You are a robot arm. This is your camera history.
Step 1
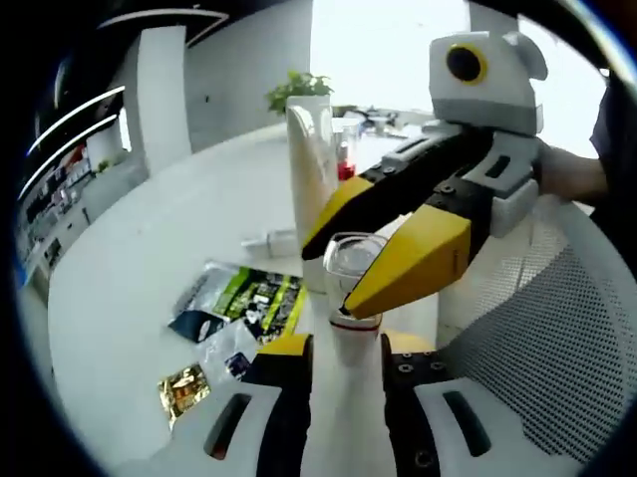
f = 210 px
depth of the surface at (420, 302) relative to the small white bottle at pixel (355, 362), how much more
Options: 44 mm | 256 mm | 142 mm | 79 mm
44 mm
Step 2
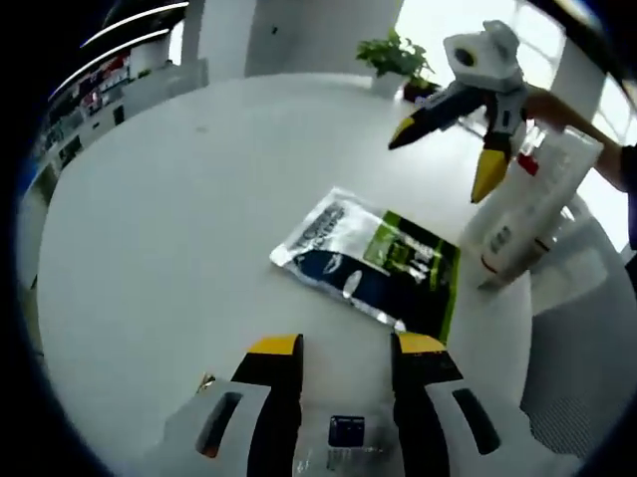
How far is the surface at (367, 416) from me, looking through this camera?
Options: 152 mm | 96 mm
96 mm
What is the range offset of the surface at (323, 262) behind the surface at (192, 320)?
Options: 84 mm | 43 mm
43 mm
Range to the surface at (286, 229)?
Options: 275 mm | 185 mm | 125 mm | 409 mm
185 mm
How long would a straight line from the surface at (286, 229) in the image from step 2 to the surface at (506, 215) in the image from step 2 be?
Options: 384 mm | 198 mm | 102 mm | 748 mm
198 mm
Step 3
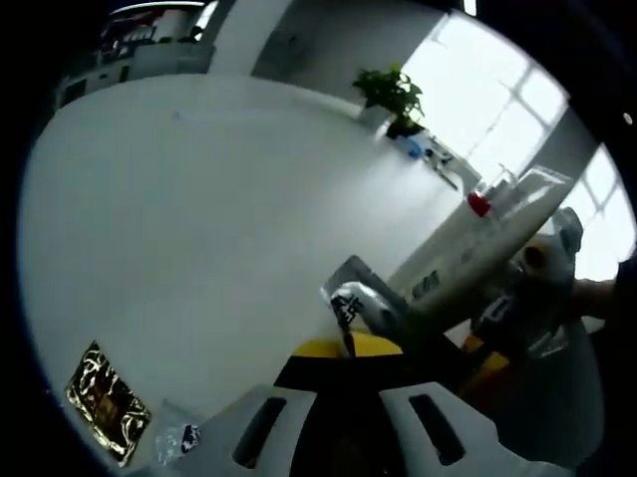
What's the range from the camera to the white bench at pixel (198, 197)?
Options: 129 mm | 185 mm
185 mm
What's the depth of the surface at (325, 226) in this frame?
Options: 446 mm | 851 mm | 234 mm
234 mm
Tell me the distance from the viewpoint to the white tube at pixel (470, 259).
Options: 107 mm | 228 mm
107 mm
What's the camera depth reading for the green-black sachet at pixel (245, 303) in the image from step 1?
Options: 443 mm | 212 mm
212 mm
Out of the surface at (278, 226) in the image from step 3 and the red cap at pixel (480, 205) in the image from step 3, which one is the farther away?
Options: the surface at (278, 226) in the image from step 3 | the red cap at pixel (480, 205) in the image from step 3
the surface at (278, 226) in the image from step 3
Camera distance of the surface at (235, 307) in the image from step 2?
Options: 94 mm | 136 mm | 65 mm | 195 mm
136 mm
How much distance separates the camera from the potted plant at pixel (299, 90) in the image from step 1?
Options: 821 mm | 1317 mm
821 mm
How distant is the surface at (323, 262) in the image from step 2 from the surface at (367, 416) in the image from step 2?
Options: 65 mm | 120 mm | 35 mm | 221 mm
120 mm
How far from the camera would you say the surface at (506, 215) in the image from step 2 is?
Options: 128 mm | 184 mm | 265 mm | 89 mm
128 mm
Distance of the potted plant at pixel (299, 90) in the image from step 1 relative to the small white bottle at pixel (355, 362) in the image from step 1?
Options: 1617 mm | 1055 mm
1055 mm
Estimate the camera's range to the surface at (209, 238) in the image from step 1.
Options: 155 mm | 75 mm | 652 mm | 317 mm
317 mm
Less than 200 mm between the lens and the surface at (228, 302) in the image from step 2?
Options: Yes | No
Yes
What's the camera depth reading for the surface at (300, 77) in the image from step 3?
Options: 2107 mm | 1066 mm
2107 mm
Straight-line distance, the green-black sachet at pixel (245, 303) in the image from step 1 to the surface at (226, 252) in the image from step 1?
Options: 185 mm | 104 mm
104 mm
